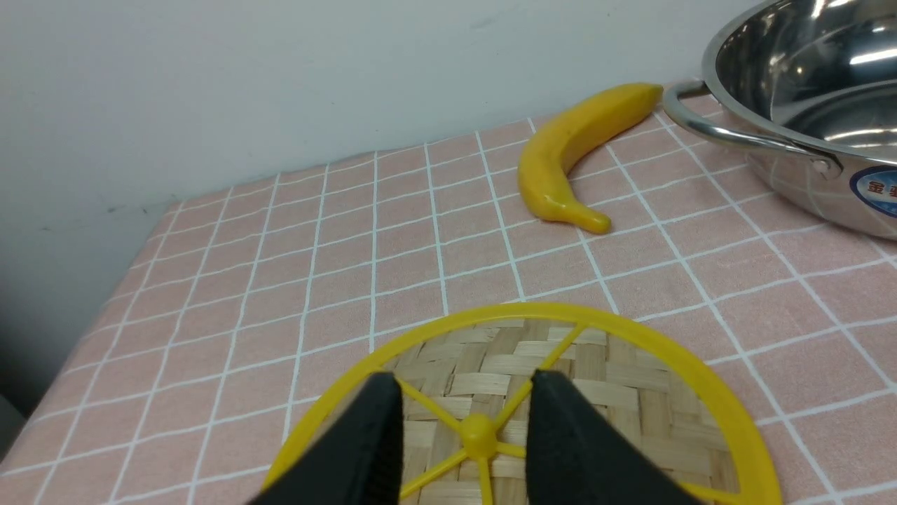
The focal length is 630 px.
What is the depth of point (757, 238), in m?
0.354
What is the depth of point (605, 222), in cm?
38.1
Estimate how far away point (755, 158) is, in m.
0.347
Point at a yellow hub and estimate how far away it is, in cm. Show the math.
Pixel: (478, 428)
Edge pixels: (475, 413), (482, 458)
Size in pixels = sqrt((482 - 475)**2 + (458 - 413)**2) = 46 px
Physical size ~ 1.8 cm
Depth = focal length * physical size / size in pixels = 630 * 1.8 / 46 = 24.7 cm
